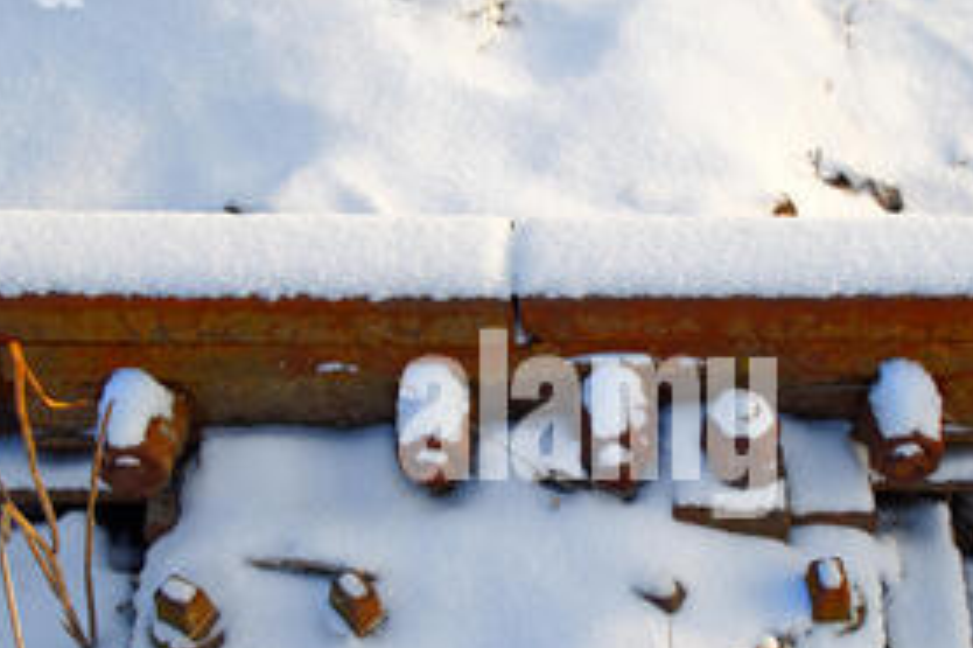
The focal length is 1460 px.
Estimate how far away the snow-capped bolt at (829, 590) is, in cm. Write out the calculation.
Opposite edges: (822, 556), (835, 624)
Real span ≈ 4.1 cm
Span in pixels = √((835 - 822)² + (624 - 556)²) = 69 px
Distance from the camera = focal length × real span / span in pixels = 1460 × 4.1 / 69 = 86.8 cm
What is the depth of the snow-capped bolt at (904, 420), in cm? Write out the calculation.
Opposite edges: (904, 357), (903, 484)
Real span ≈ 7.8 cm
Span in pixels = √((904 - 903)² + (484 - 357)²) = 127 px
Distance from the camera = focal length × real span / span in pixels = 1460 × 7.8 / 127 = 89.7 cm
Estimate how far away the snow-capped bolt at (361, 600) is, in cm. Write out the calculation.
Opposite edges: (344, 571), (369, 637)
Real span ≈ 4.1 cm
Span in pixels = √((369 - 344)² + (637 - 571)²) = 71 px
Distance from the camera = focal length × real span / span in pixels = 1460 × 4.1 / 71 = 84.3 cm
